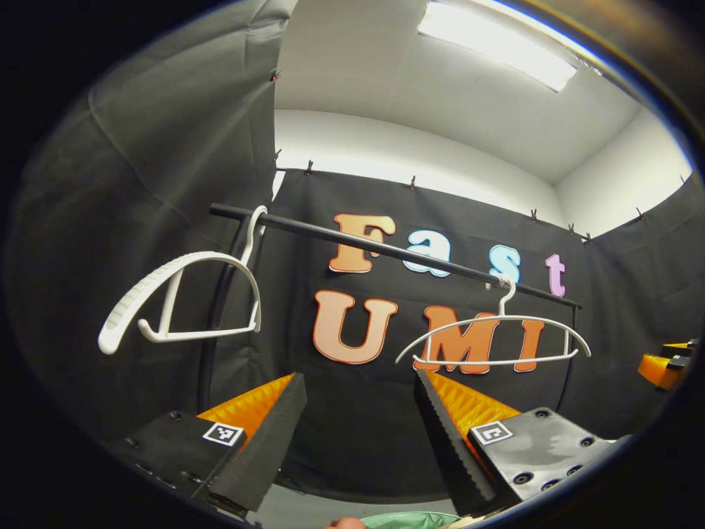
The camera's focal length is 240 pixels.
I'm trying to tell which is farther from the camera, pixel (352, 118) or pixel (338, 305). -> pixel (352, 118)
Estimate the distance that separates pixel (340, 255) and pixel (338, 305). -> 247 millimeters
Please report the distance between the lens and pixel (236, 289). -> 869 millimeters
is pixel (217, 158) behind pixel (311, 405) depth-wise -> no
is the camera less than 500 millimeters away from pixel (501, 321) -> no
